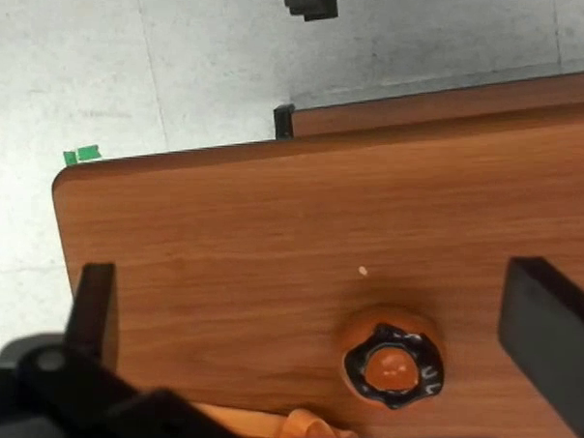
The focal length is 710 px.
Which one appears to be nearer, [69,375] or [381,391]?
[69,375]

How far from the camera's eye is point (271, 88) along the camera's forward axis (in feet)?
3.931

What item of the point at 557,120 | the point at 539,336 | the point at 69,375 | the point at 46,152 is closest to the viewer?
the point at 69,375

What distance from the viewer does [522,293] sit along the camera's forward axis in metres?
0.161

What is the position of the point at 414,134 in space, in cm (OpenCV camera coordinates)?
(6.8, -4.8, 41.6)

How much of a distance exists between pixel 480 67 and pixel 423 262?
79.4 cm

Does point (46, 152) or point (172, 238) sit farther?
point (46, 152)

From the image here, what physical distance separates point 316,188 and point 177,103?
0.850m

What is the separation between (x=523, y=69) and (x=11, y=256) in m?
0.997

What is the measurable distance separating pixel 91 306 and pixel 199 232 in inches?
12.39

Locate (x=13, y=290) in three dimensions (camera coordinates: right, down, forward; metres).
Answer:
(-0.577, 0.149, 1.408)

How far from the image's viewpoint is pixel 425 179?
0.417 m

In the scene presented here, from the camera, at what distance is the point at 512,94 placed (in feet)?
3.437

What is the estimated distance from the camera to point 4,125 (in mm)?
1291

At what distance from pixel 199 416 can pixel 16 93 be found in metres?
1.302

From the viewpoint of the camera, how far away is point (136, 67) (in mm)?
1217

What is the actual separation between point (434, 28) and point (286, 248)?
797mm

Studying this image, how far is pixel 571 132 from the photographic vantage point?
402 millimetres

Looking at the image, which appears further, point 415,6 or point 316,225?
point 415,6

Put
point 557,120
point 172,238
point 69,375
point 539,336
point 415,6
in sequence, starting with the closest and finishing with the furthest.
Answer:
point 69,375 → point 539,336 → point 557,120 → point 172,238 → point 415,6

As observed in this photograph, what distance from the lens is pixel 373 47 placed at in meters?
1.158

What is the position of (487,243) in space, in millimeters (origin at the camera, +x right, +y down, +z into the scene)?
(108, 14, 422)

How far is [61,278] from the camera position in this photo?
138.3 cm
